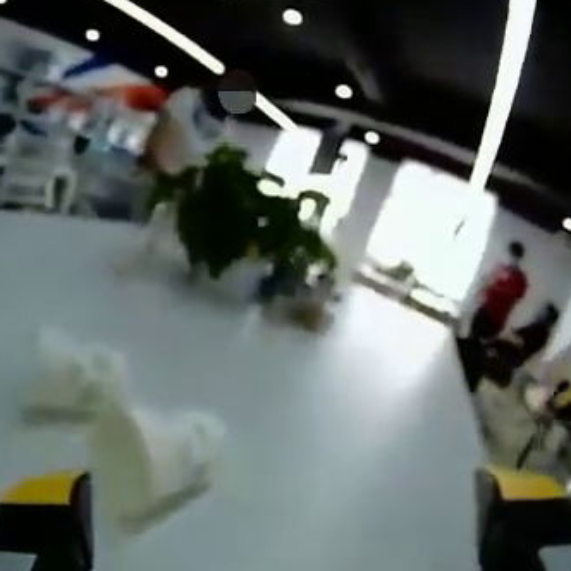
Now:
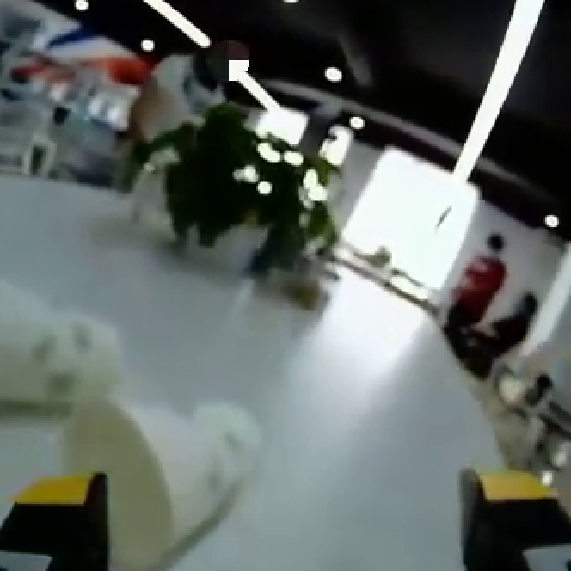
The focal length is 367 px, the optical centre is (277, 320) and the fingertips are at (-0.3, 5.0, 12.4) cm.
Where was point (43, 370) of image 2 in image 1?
[74, 388]
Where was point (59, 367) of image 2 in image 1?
[86, 385]
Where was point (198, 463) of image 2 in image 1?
[178, 462]
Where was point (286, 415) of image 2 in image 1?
[293, 429]
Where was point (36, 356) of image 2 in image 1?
[70, 378]
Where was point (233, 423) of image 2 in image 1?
[210, 426]
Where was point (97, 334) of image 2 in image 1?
[114, 361]
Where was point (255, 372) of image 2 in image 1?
[262, 391]
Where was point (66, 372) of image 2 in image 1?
[91, 389]
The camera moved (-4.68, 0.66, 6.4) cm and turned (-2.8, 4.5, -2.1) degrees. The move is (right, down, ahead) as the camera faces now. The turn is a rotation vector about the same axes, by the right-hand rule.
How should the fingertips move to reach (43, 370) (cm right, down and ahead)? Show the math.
Same point in image 1: (74, 388)
Lens distortion: too large to triangulate
Estimated depth ≈ 16.1 cm
Right of the camera ≈ -12.1 cm
Down from the camera ≈ 2.6 cm
Offset = (right, down, depth) - fingertips = (-12.1, 2.6, 16.1) - (-0.3, 5.0, 12.4) = (-11.8, -2.4, 3.7) cm
Between the fingers? no
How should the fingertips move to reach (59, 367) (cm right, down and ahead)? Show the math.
Same point in image 1: (86, 385)
Lens distortion: too large to triangulate
Estimated depth ≈ 16.9 cm
Right of the camera ≈ -11.6 cm
Down from the camera ≈ 2.5 cm
Offset = (right, down, depth) - fingertips = (-11.6, 2.5, 16.9) - (-0.3, 5.0, 12.4) = (-11.3, -2.5, 4.5) cm
Between the fingers? no
